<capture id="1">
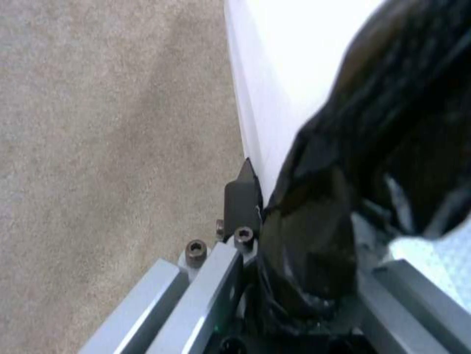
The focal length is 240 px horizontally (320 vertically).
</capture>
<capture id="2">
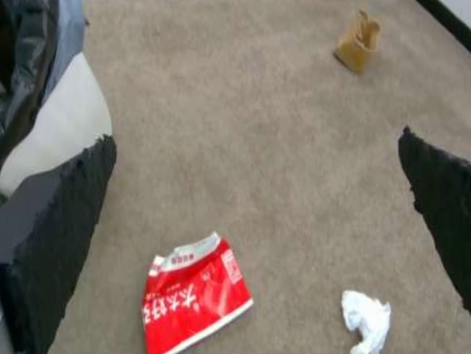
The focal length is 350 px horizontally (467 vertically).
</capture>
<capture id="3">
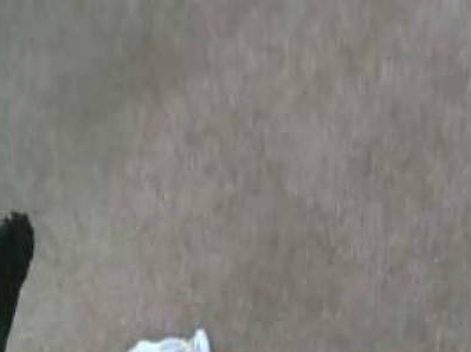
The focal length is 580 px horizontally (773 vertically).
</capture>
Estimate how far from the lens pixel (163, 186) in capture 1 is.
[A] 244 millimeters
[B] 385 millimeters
B
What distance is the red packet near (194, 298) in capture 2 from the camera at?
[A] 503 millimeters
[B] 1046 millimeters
A
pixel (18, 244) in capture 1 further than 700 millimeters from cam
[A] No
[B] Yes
A
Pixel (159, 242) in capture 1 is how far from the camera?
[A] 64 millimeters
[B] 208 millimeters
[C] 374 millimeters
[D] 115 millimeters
C
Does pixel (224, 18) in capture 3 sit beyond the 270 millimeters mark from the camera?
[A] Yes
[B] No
A
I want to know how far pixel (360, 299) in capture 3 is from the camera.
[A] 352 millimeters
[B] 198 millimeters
A
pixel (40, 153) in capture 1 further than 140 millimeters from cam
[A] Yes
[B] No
A
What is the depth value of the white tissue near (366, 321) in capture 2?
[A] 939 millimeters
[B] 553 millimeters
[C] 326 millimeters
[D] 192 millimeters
B
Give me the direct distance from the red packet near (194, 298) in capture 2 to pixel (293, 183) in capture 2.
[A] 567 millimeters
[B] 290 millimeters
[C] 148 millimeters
B
